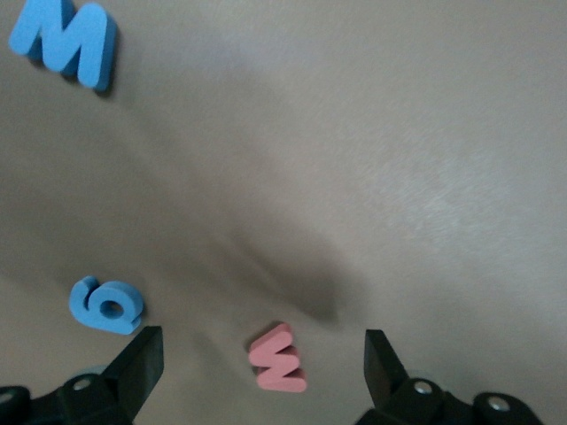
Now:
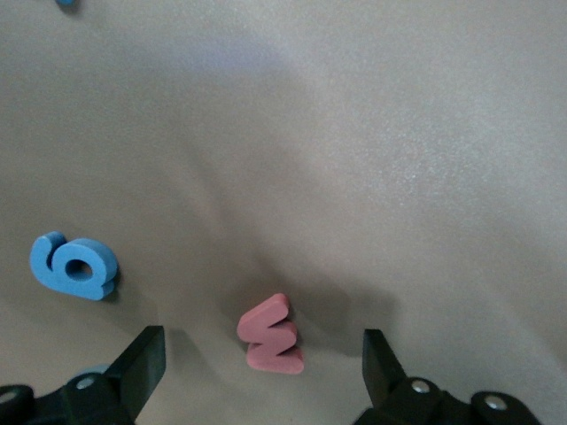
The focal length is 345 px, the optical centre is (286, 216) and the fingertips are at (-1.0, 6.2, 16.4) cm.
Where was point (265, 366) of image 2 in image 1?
[273, 386]
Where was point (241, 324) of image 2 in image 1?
[252, 351]
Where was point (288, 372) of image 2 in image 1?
[293, 390]
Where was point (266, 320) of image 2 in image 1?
[273, 348]
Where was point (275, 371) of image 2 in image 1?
[281, 390]
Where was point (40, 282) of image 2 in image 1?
[77, 320]
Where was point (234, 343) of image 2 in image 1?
[245, 367]
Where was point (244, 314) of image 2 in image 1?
[253, 342]
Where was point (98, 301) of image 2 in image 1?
[128, 335]
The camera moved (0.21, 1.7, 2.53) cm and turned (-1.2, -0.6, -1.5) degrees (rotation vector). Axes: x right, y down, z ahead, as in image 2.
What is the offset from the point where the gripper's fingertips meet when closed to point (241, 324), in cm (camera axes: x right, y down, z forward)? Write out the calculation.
Same point in image 1: (252, 351)
Lens distortion: small
Without the rotation = (252, 351) rotated by (1.2, 0.6, 1.5) degrees = (253, 342)
Shift in y = 342 - 324 = 18 px
Pixels from centre = 342 - 216 = 126 px
Depth = (focal length * move down - pixels from centre * move ahead) / shift = (345 * 1.7 - 126 * 2.53) / 18 = (586.5 - 318.78) / 18 = 267.72 / 18 = 14.9 cm
Right of the camera = (x - centre x) * depth / focal length = (241 - 286) * 14.9 / 345 = -1.9 cm
Down from the camera = (y - centre y) * depth / focal length = (324 - 216) * 14.9 / 345 = 4.7 cm
From the fingertips = (right, down, depth) - fingertips = (-1.9, 4.7, 14.9) - (-1.0, 6.2, 16.4) = (-0.9, -1.5, -1.5) cm
Would closing now pinch that exact spot? maybe
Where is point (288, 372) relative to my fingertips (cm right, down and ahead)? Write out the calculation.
Same point in image 1: (293, 390)
Lens distortion: small, but there's too little parallax to triangulate reliably
Depth ≈ 15.1 cm
Right of the camera = (x - centre x) * depth / focal length = (288 - 286) * 15.1 / 345 = 0.1 cm
Down from the camera = (y - centre y) * depth / focal length = (372 - 216) * 15.1 / 345 = 6.8 cm
From the fingertips = (right, down, depth) - fingertips = (0.1, 6.8, 15.1) - (-1.0, 6.2, 16.4) = (1.1, 0.6, -1.3) cm
Would closing now pinch that exact spot? yes
